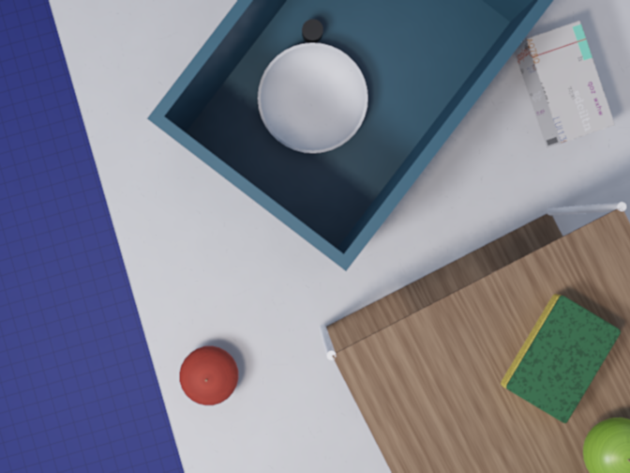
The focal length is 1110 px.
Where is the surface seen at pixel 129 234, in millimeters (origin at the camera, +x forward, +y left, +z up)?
(1361, 228, 3)

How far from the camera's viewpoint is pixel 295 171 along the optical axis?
1.362 meters

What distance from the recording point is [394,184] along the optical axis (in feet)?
3.939

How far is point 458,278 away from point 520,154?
0.171 meters

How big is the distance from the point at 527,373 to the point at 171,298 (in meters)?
0.498

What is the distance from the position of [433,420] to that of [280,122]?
0.451m

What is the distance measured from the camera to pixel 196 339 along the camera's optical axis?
1.363 m

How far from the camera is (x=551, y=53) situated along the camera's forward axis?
1.294m

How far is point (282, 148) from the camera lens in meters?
1.361

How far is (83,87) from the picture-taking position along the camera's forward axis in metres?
1.358

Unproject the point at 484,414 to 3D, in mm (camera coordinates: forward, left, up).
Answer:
(1071, -164, -172)

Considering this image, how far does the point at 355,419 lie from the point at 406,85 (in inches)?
16.36

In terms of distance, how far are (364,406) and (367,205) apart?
1.178ft

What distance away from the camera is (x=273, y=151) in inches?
53.58

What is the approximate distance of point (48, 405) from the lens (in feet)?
6.850

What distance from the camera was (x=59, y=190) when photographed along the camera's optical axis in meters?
2.086

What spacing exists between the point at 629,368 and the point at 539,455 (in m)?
0.121

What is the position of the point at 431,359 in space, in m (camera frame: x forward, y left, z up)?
(1.069, -0.113, -0.119)
